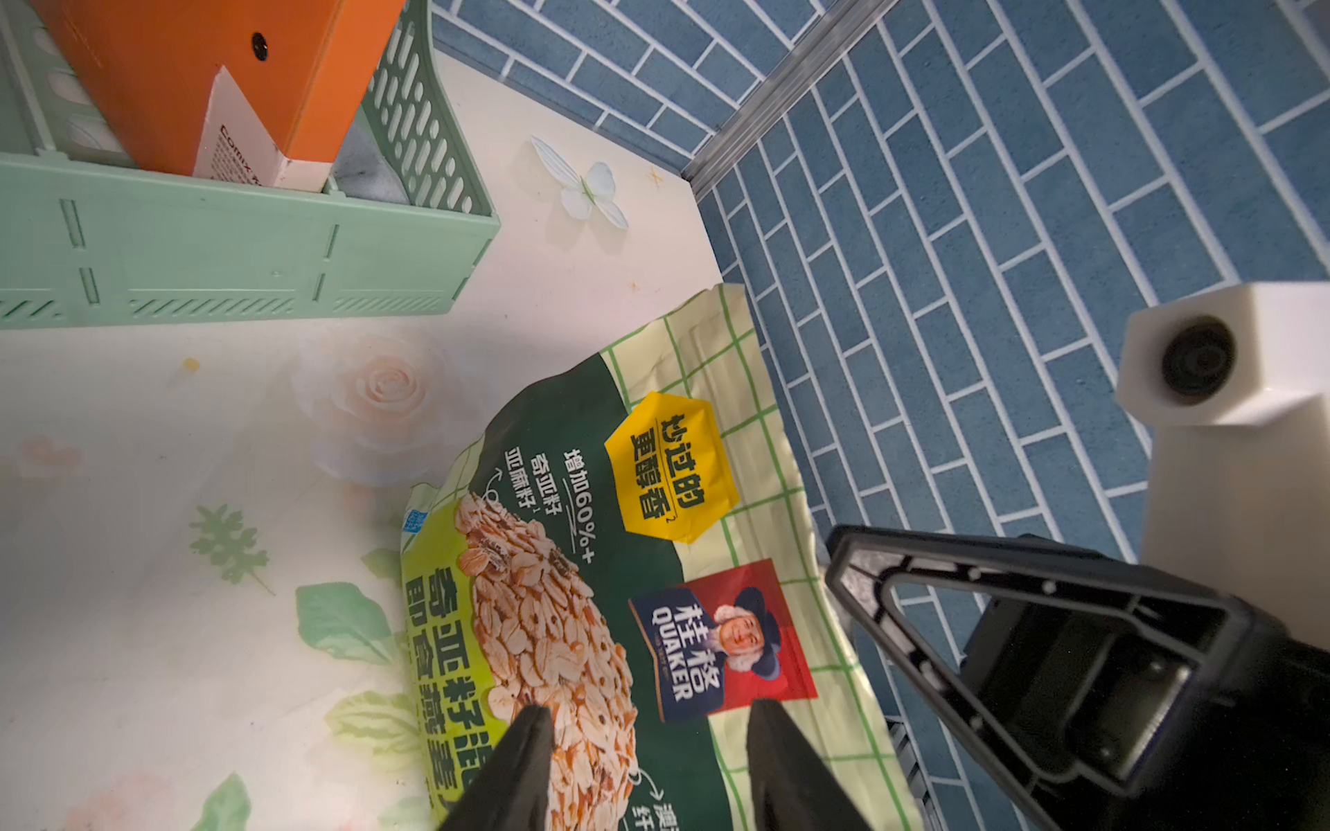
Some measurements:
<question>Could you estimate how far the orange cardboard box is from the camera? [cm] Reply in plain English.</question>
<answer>From where the picture was taken, the orange cardboard box is about 17.7 centimetres away.</answer>
